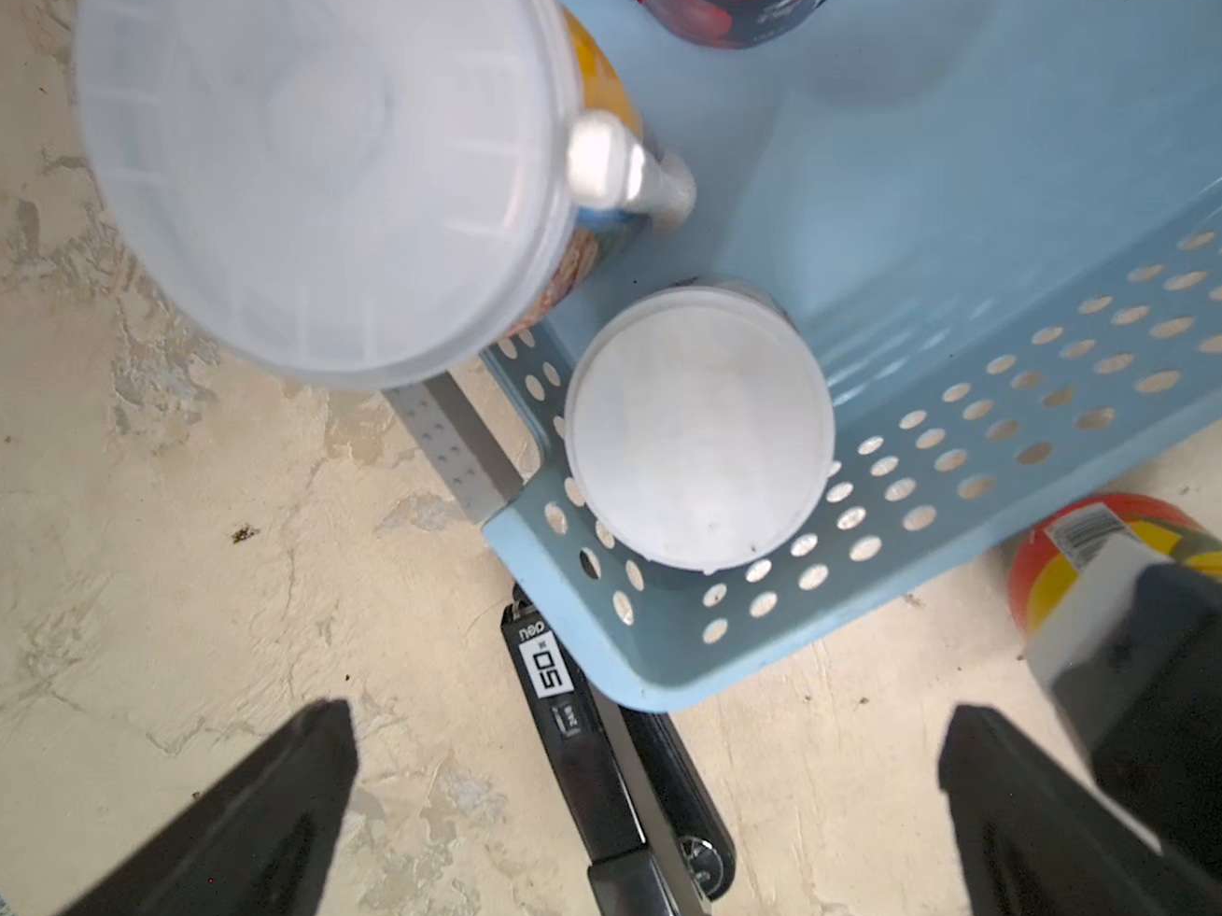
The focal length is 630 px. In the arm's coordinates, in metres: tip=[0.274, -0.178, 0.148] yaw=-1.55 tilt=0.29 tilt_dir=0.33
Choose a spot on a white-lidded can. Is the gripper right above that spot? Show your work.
White-lidded can: at (698, 403)
Spot straight below the gripper: (681, 548)
Gap right in the image ≈ 0.005 m
Gap up in the image ≈ 0.035 m
Image right, in the arm's axes = (cos(yaw), sin(yaw)) = (cos(-1.55), sin(-1.55)) = (0.021, -1.000)
Image up, in the arm's axes = (-sin(yaw), cos(yaw)) = (1.000, 0.021)
Move = gap right * image right + gap up * image up = 0.005 * (0.021, -1.000) + 0.035 * (1.000, 0.021) = (0.035, -0.004) m
New position = tip + move = (0.274, -0.178) + (0.035, -0.004) = (0.309, -0.182) m
Length of the move = sqrt(0.035^2 + (-0.004)^2) = 0.035 m
Lined up (within 0.02 m)? 0.035 >= 0.02, so no
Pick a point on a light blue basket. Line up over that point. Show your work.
Light blue basket: at (1165, 107)
Spot straight below the gripper: (681, 548)
Gap right in the image ≈ 0.144 m
Gap up in the image ≈ 0.107 m
Image right, in the arm's axes = (cos(yaw), sin(yaw)) = (cos(-1.55), sin(-1.55)) = (0.021, -1.000)
Image up, in the arm's axes = (-sin(yaw), cos(yaw)) = (1.000, 0.021)
Move = gap right * image right + gap up * image up = 0.144 * (0.021, -1.000) + 0.107 * (1.000, 0.021) = (0.110, -0.142) m
New position = tip + move = (0.274, -0.178) + (0.110, -0.142) = (0.384, -0.320) m
Length of the move = sqrt(0.110^2 + (-0.142)^2) = 0.180 m
Lined up already (within 0.02 m)? 0.180 >= 0.02, so no
